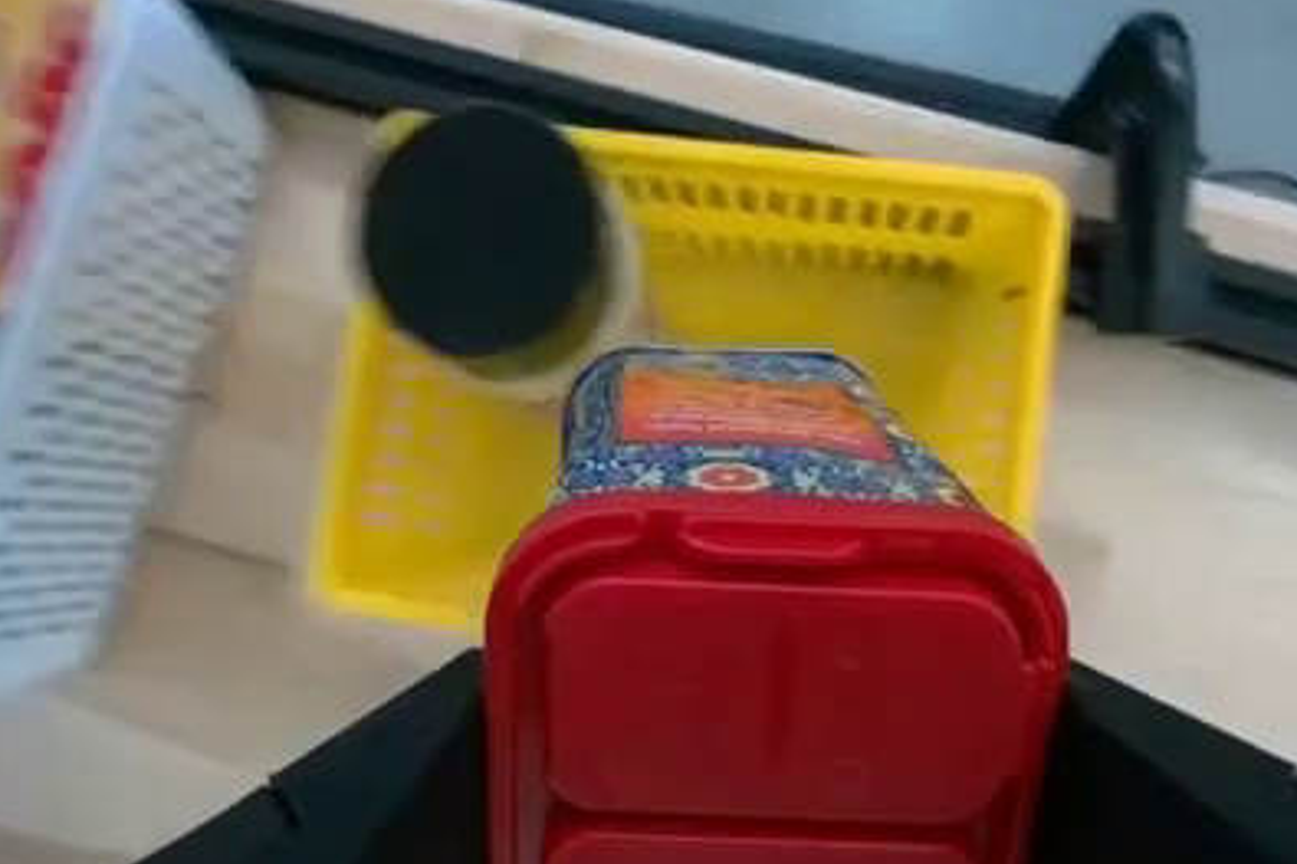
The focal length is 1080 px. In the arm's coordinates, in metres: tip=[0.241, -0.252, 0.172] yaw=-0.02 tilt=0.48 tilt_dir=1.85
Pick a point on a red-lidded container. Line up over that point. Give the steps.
Red-lidded container: at (776, 622)
Going straight down, the gripper lands at: (772, 703)
Offset right in the image ≈ 0.002 m
Offset up in the image ≈ 0.008 m
Image right, in the arm's axes = (cos(yaw), sin(yaw)) = (cos(-0.02), sin(-0.02)) = (1.000, -0.020)
Image up, in the arm's axes = (-sin(yaw), cos(yaw)) = (0.020, 1.000)
Move = offset right * image right + offset up * image up = 0.002 * (1.000, -0.020) + 0.008 * (0.020, 1.000) = (0.002, 0.008) m
New position = tip + move = (0.241, -0.252) + (0.002, 0.008) = (0.243, -0.244) m
Length of the move = sqrt(0.002^2 + 0.008^2) = 0.008 m
Lined up to begin with (within 0.02 m)? 0.008 < 0.02, so yes
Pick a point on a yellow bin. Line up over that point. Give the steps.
Yellow bin: at (878, 261)
Going straight down, the gripper lands at: (772, 703)
Offset right in the image ≈ 0.019 m
Offset up in the image ≈ 0.099 m
Image right, in the arm's axes = (cos(yaw), sin(yaw)) = (cos(-0.02), sin(-0.02)) = (1.000, -0.020)
Image up, in the arm's axes = (-sin(yaw), cos(yaw)) = (0.020, 1.000)
Move = offset right * image right + offset up * image up = 0.019 * (1.000, -0.020) + 0.099 * (0.020, 1.000) = (0.021, 0.099) m
New position = tip + move = (0.241, -0.252) + (0.021, 0.099) = (0.262, -0.153) m
Length of the move = sqrt(0.021^2 + 0.099^2) = 0.101 m
Lined up to begin with (within 0.02 m)? 0.101 >= 0.02, so no
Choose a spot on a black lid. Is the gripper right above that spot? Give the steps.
Black lid: at (484, 218)
Going straight down, the gripper lands at: (772, 703)
Offset right in the image ≈ -0.049 m
Offset up in the image ≈ 0.074 m
Image right, in the arm's axes = (cos(yaw), sin(yaw)) = (cos(-0.02), sin(-0.02)) = (1.000, -0.020)
Image up, in the arm's axes = (-sin(yaw), cos(yaw)) = (0.020, 1.000)
Move = offset right * image right + offset up * image up = -0.049 * (1.000, -0.020) + 0.074 * (0.020, 1.000) = (-0.048, 0.075) m
New position = tip + move = (0.241, -0.252) + (-0.048, 0.075) = (0.193, -0.177) m
Length of the move = sqrt((-0.048)^2 + 0.075^2) = 0.089 m
Lined up (within 0.02 m)? 0.089 >= 0.02, so no
